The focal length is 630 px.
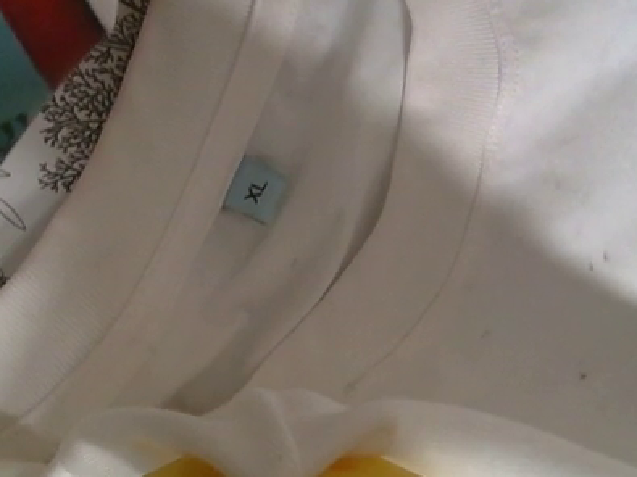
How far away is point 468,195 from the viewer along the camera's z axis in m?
0.179

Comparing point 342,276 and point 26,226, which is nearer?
point 26,226

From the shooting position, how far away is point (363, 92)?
6.40 inches

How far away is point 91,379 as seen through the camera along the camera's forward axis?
148 mm

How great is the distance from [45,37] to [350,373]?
13.2 centimetres

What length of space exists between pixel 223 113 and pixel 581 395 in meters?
0.144

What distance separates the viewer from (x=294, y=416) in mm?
84

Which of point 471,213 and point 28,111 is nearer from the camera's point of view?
point 28,111

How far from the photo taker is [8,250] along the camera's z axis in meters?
0.137

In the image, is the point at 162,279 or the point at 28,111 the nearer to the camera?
the point at 28,111

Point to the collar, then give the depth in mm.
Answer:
[283, 450], 79 mm

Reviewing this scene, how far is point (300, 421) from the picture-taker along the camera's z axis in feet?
0.275

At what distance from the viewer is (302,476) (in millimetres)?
76

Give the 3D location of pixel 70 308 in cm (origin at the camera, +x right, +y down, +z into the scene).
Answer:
(-5.9, 1.7, 14.4)

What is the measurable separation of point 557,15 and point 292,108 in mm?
82

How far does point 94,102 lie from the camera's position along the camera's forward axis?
0.455 feet

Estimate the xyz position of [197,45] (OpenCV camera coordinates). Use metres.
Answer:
(-0.028, -0.045, 0.145)

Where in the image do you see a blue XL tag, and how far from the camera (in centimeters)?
[257,190], 15.6 centimeters

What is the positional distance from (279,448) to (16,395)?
92 mm
